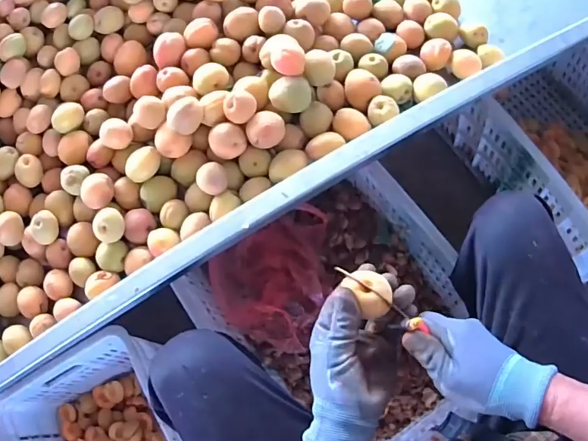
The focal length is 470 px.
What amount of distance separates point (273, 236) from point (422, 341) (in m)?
0.466

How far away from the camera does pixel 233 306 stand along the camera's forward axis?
729 mm

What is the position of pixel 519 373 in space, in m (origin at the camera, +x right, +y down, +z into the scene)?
(0.180, 0.123, 0.329)

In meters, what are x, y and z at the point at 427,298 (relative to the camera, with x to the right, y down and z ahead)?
(0.239, 0.140, 0.807)

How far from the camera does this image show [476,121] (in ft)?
2.657

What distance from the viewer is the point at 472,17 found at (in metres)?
0.604

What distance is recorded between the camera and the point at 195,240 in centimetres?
48.8

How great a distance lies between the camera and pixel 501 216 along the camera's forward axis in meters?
0.445

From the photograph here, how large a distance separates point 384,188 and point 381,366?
13.43 inches

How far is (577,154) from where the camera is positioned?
0.849 metres

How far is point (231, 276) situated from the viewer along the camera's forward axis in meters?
0.732

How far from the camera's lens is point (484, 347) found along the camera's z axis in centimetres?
35.0

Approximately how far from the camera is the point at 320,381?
1.233 ft

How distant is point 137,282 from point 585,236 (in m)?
0.659

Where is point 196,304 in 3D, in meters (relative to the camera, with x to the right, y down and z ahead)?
(-0.149, 0.127, 0.691)
